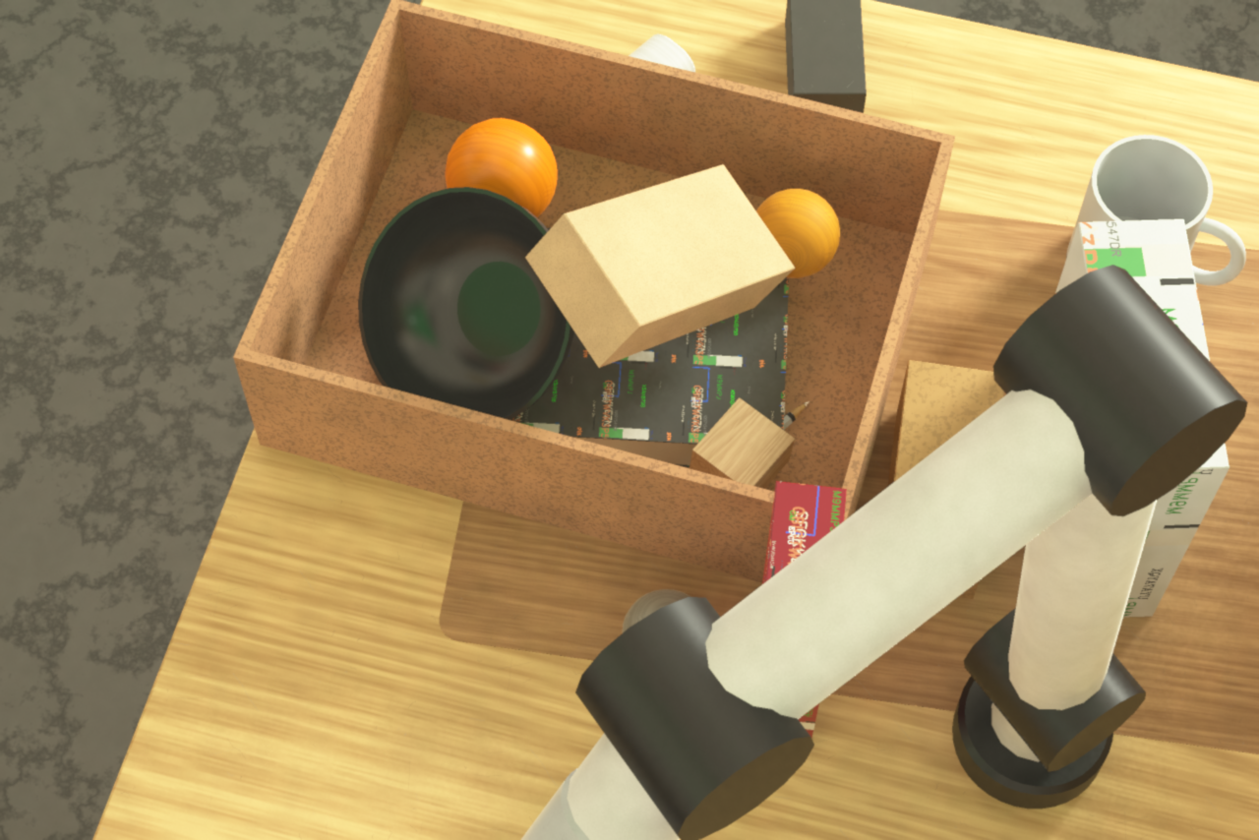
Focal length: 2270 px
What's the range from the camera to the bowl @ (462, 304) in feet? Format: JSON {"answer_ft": 5.0}
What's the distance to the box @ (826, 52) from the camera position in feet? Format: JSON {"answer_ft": 5.4}
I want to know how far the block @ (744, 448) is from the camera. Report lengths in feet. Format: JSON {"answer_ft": 4.8}
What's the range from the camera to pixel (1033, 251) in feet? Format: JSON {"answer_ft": 5.3}
